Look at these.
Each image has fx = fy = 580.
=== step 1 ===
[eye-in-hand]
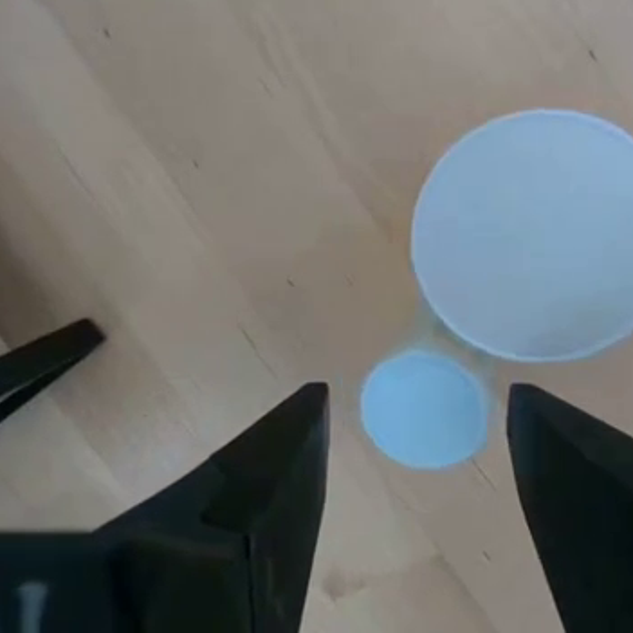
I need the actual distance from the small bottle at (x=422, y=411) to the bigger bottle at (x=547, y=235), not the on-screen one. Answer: 0.043 m
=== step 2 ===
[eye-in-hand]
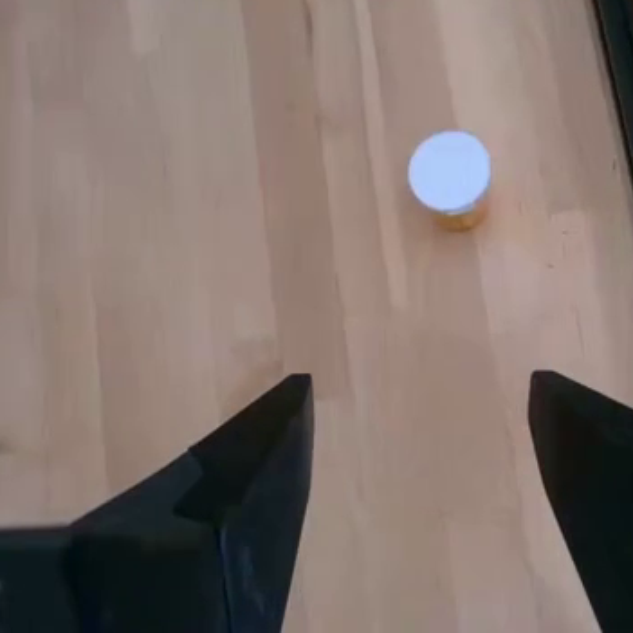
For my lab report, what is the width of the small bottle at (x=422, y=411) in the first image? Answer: 0.026 m
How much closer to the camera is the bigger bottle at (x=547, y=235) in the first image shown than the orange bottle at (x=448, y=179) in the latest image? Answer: 0.216 m
